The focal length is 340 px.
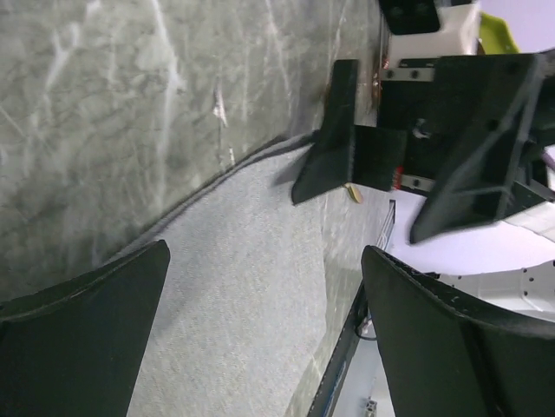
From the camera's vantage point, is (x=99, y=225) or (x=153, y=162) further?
(x=153, y=162)

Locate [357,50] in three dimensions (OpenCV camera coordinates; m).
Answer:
(0.106, -0.209, 0.441)

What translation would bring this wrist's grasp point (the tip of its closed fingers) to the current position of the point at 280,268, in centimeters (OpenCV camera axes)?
(1.0, 3.4, 15.5)

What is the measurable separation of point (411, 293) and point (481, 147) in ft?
0.45

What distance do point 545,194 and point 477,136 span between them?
0.18 meters

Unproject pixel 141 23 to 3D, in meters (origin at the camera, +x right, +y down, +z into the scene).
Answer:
(-0.059, -0.083, 0.148)

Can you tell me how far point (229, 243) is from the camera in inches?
9.10

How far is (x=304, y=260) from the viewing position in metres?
0.35

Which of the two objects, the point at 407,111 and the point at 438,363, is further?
the point at 407,111

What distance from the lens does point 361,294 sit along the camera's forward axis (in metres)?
0.65

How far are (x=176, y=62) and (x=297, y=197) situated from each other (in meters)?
0.12

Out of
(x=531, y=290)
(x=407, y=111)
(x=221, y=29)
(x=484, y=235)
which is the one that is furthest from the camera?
(x=484, y=235)

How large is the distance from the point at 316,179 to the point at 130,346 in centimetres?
17.8

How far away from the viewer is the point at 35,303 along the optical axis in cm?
7.9

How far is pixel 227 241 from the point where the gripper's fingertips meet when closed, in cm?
8.4

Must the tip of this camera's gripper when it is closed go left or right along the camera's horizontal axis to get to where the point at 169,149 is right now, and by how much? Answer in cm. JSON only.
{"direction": "left", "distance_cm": 4.9}

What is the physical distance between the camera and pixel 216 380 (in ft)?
0.77

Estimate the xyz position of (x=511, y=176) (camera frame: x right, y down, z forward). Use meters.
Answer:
(0.144, -0.021, 0.206)

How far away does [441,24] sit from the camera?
0.23 meters

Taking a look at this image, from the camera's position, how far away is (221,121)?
20.8cm

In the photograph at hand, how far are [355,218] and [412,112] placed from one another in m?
0.30

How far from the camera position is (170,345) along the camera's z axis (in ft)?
0.63

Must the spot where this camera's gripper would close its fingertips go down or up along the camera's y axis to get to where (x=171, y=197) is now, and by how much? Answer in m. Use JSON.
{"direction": "up", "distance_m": 0.025}

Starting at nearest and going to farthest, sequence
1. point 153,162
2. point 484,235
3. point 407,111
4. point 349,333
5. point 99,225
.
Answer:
point 99,225 → point 153,162 → point 407,111 → point 349,333 → point 484,235

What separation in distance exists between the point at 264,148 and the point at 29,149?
0.16 meters

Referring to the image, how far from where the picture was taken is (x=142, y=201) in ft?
0.53

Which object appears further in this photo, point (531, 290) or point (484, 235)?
point (484, 235)
